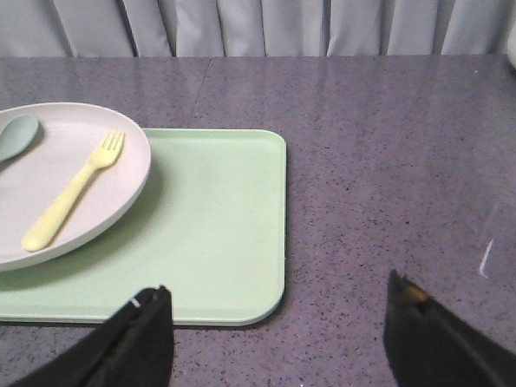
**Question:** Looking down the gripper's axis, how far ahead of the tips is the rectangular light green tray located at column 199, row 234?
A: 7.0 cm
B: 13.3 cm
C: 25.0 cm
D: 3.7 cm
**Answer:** C

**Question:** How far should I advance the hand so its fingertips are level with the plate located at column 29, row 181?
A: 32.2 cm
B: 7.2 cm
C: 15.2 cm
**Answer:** A

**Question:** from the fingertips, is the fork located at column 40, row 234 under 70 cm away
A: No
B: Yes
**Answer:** B

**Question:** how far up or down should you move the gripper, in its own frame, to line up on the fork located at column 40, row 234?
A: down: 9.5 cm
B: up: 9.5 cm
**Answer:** A

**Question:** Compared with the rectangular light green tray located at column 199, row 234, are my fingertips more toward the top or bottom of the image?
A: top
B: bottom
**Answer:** B

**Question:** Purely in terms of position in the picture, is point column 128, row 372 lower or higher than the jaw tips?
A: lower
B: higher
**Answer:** A

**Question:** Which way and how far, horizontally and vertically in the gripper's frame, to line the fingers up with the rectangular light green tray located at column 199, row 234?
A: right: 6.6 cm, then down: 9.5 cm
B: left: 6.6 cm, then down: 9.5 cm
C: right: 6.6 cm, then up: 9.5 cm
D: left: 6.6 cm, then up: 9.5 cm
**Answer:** B

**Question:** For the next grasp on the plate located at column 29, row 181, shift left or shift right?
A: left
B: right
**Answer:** A

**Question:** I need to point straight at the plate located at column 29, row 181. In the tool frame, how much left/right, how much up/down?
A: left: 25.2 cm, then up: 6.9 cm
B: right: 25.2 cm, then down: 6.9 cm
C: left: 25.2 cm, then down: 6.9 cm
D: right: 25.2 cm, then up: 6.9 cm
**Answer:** C

